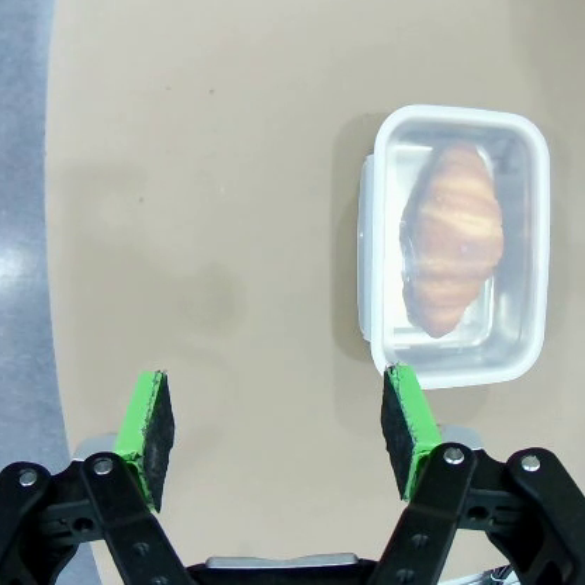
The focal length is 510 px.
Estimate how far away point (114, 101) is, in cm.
35.1
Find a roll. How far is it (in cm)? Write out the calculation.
Pixel: (452, 238)
Endpoints: (445, 147), (458, 324)
Apparent size = sqrt((458 - 445)^2 + (324 - 147)^2) = 177 px
Physical size ≈ 13.6 cm
Depth = focal length * physical size / apparent size = 510 * 13.6 / 177 = 39.2 cm
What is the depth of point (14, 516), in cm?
7.6
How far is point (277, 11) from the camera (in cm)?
36.1
